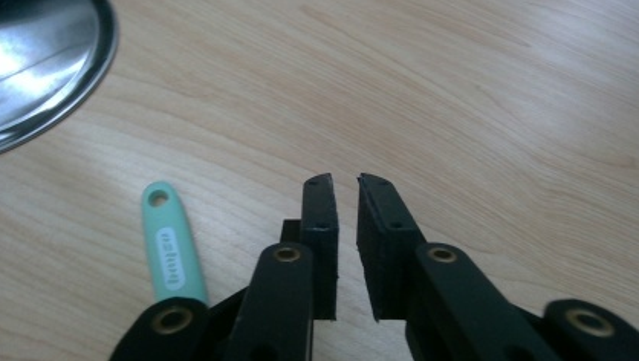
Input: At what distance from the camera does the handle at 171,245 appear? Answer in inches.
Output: Depth: 5.1 inches.
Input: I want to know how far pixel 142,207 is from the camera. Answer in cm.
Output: Its depth is about 13.5 centimetres.
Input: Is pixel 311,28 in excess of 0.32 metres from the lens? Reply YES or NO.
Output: NO
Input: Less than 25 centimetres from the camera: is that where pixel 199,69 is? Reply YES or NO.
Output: YES
